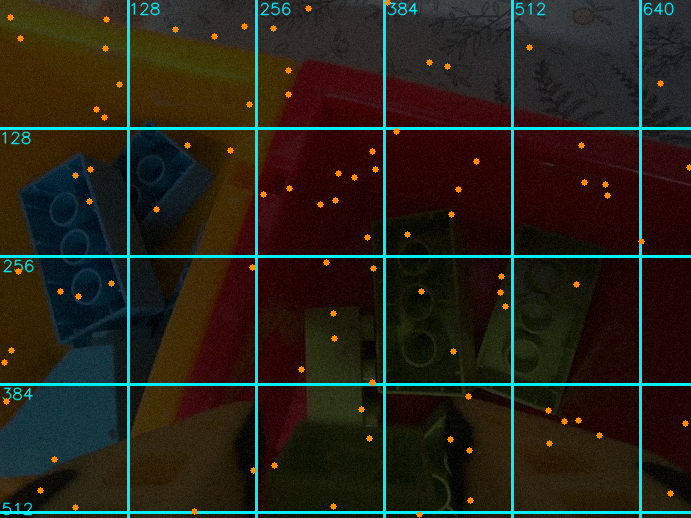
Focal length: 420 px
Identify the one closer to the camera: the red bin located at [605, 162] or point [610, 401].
the red bin located at [605, 162]
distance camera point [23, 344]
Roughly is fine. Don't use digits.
seven inches
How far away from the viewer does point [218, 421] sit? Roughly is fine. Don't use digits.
three inches
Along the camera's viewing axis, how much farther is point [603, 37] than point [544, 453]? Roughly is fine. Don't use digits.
four inches
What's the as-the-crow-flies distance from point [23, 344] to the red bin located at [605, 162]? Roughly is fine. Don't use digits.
nine inches
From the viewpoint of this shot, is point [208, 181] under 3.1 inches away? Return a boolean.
false
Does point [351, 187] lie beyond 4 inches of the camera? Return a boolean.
true
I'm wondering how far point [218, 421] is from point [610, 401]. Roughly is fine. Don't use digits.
four inches
